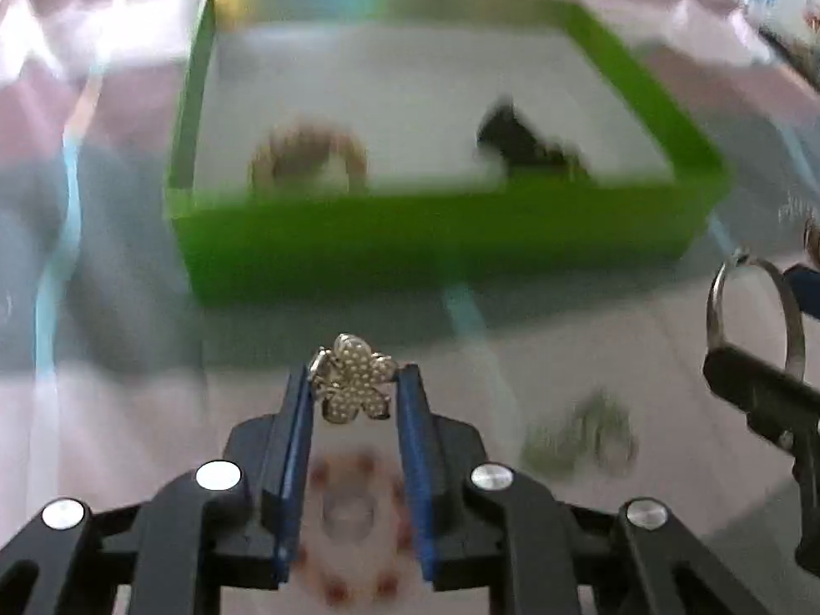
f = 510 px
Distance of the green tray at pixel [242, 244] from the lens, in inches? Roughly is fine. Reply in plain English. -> The camera sees the green tray at pixel [242, 244] at a depth of 8in.
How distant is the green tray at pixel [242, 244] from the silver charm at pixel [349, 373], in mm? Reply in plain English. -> The straight-line distance between the silver charm at pixel [349, 373] and the green tray at pixel [242, 244] is 95mm.
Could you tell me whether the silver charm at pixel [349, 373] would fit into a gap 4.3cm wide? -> Yep.
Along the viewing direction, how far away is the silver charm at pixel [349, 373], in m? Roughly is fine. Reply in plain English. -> The z-distance from the camera to the silver charm at pixel [349, 373] is 0.12m.
